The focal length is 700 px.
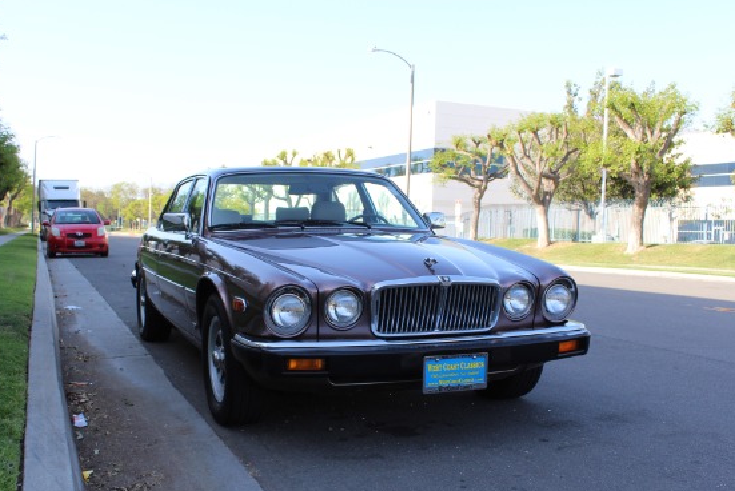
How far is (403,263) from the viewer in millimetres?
4021

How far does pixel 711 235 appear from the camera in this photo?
98.9 feet

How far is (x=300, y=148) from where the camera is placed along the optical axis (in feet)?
251

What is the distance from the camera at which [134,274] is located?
790cm

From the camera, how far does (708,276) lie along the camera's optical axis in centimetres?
1918

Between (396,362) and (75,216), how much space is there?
19516 mm

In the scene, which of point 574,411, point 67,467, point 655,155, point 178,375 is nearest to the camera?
point 67,467

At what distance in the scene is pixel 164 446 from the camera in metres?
4.07

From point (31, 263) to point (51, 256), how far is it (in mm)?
5829

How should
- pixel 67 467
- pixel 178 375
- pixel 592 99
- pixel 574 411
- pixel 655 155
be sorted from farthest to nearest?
pixel 592 99 > pixel 655 155 > pixel 178 375 > pixel 574 411 > pixel 67 467

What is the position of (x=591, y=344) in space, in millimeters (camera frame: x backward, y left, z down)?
(-7331, -2347, 1041)

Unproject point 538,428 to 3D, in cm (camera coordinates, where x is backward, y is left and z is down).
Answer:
(-439, -107, 115)

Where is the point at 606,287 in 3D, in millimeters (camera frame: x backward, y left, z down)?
(-14959, -5098, 898)

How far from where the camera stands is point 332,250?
428cm

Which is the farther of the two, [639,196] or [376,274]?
[639,196]

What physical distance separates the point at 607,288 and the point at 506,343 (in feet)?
37.4

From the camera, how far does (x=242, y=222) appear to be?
506cm

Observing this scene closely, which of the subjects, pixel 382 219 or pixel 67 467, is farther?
pixel 382 219

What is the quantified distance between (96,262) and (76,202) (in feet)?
51.9

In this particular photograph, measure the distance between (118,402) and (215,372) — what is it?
0.99m

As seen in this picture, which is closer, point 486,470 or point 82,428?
point 486,470

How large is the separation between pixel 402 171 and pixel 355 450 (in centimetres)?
5115

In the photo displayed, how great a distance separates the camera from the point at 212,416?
4.52 m
